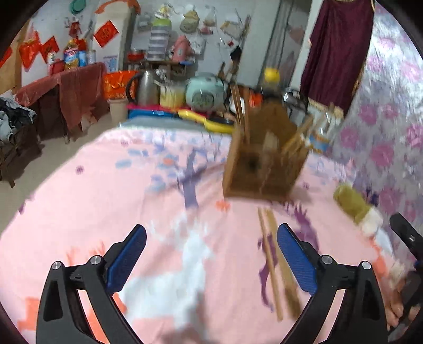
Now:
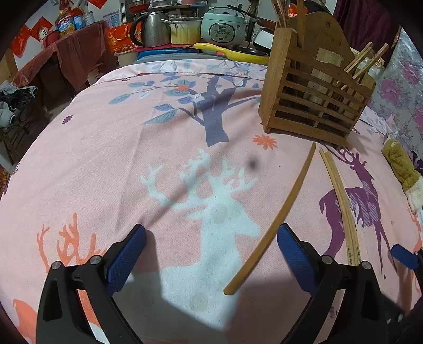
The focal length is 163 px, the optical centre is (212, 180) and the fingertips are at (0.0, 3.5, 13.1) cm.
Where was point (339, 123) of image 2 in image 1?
[279, 187]
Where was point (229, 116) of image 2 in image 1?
[200, 188]
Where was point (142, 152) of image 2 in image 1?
[146, 211]
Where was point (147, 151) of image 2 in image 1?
[149, 211]
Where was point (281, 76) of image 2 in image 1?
[234, 163]
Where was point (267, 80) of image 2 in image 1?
[227, 162]
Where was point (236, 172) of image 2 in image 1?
[203, 225]
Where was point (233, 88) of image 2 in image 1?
[205, 164]
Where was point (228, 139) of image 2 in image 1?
[198, 205]
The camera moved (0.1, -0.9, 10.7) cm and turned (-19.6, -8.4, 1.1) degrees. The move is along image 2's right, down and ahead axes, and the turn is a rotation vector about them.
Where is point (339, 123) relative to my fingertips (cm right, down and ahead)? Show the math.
Same point in image 1: (279, 187)
Lens distortion: too large to triangulate
Estimated depth ≈ 16.9 cm
Right of the camera ≈ 18.0 cm
Down from the camera ≈ -8.1 cm
Offset = (right, down, depth) - fingertips = (18.0, -8.1, 16.9) - (0.0, 3.5, 13.1) = (18.0, -11.6, 3.8) cm
Between the fingers? no
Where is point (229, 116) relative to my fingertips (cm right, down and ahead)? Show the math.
Same point in image 1: (200, 188)
Lens distortion: too large to triangulate
Estimated depth ≈ 20.1 cm
Right of the camera ≈ 2.2 cm
Down from the camera ≈ -8.3 cm
Offset = (right, down, depth) - fingertips = (2.2, -8.3, 20.1) - (0.0, 3.5, 13.1) = (2.2, -11.8, 7.0) cm
Between the fingers? no
